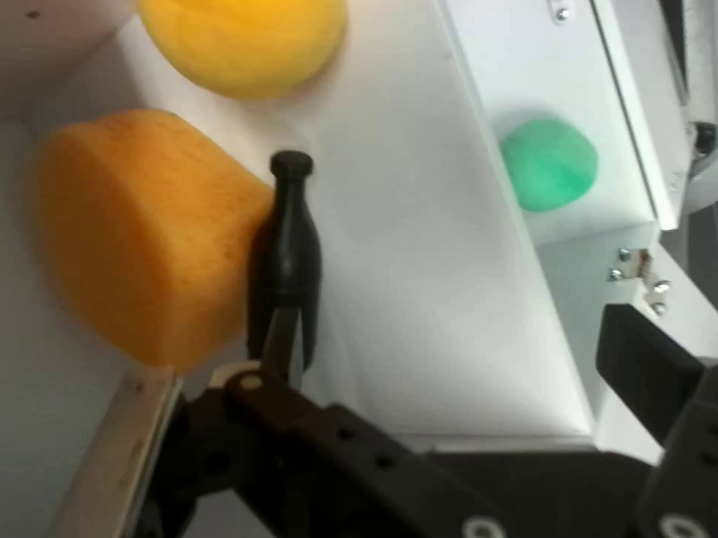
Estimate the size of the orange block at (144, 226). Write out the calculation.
Real size ≈ 11.6 cm
Endpoints: (117, 347), (170, 114)
Size in pixels = √((170 − 117)² + (347 − 114)²) = 239 px
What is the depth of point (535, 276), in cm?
20.6
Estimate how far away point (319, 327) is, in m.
0.27
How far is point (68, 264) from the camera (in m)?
0.27
